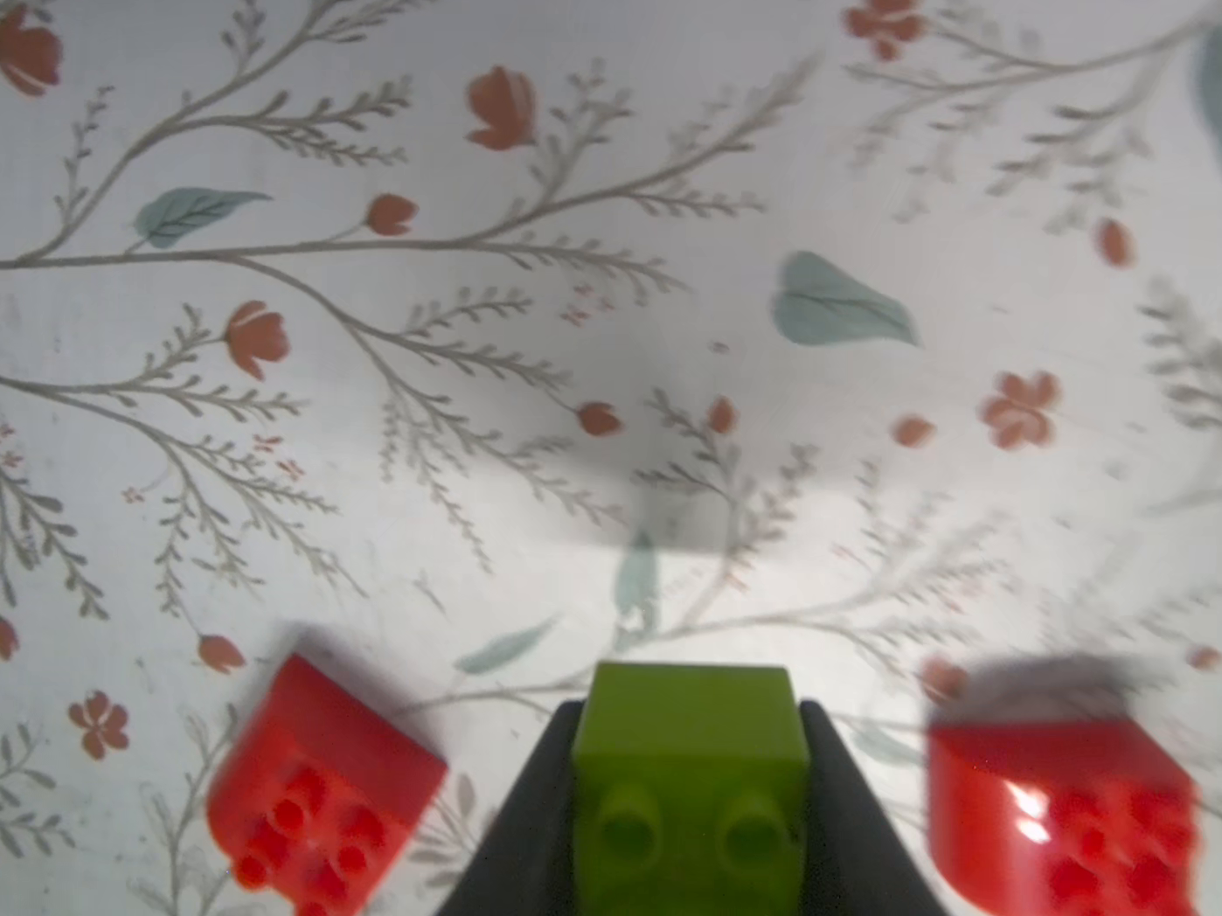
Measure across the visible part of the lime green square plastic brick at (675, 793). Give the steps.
Actual span ≈ 2.9 cm
Opposite edges: (575, 793), (806, 793)
Span in pixels = 806 - 575 = 231 px
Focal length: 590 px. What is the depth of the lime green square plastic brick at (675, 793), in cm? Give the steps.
Depth = focal length × actual span / span in pixels = 590 × 2.9 / 231 = 7.4 cm
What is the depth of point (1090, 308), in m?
0.125
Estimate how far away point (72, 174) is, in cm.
13.3
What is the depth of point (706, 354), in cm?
13.1
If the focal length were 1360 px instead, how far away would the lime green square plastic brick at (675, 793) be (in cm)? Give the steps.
Depth = focal length × actual span / span in pixels = 1360 × 2.9 / 231 = 17.1 cm
